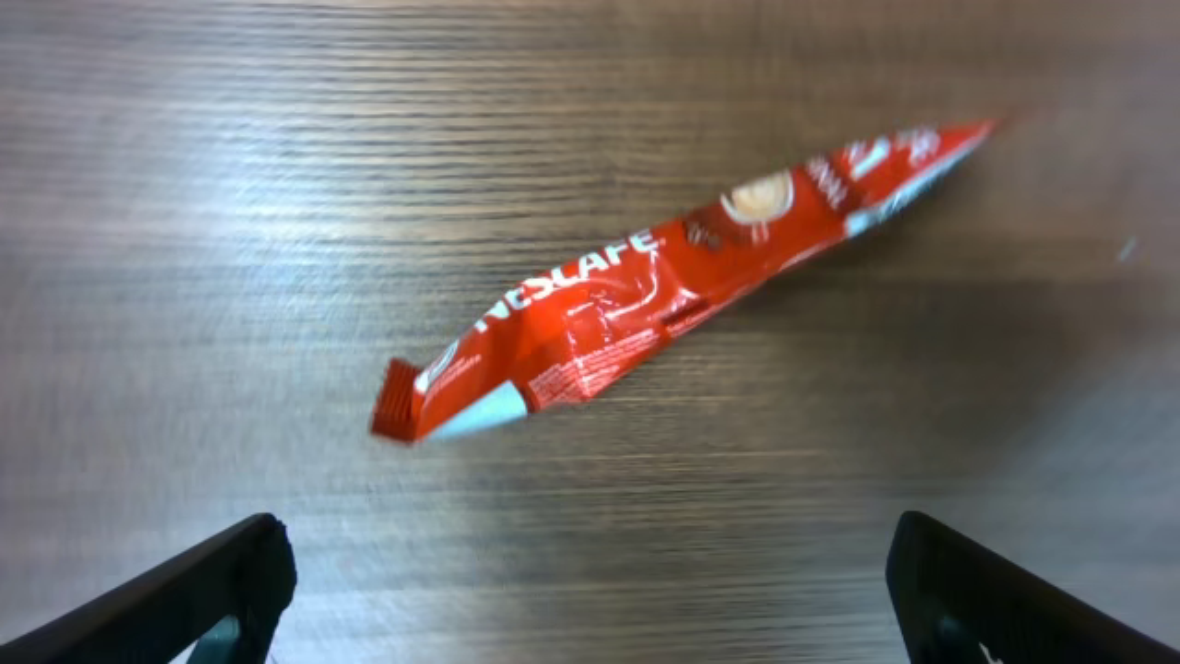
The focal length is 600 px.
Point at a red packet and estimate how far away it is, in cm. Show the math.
Position in the image: (592, 314)
Edges: (395, 438), (892, 135)
Size in the image = √((892 − 395)² + (438 − 135)²) = 582 px
Real size ≈ 14.5 cm
Depth = focal length × real size ÷ size in the image = 600 × 14.5 ÷ 582 = 14.9 cm
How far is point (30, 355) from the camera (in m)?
0.14
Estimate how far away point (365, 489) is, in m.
0.15
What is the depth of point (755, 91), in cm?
14.4
